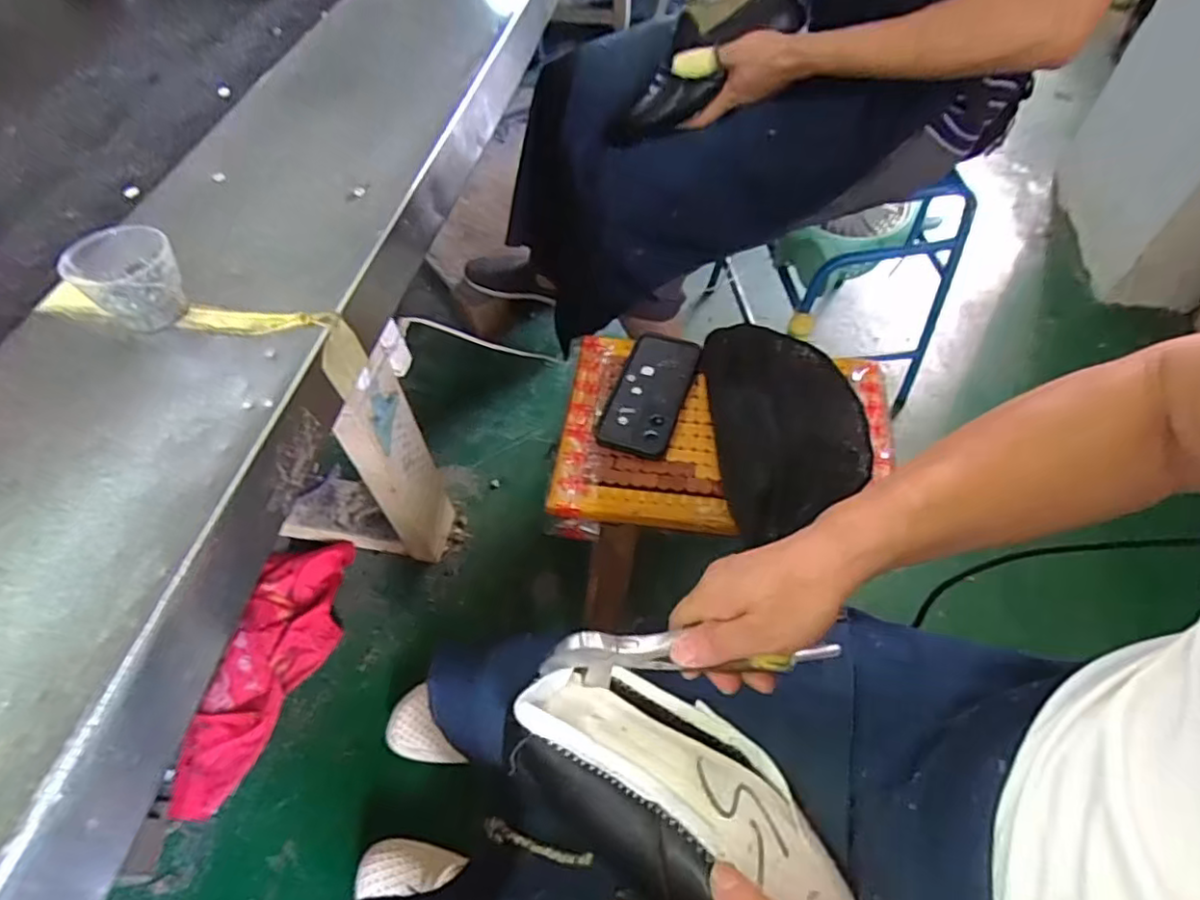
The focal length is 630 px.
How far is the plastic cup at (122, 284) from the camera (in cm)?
44.2
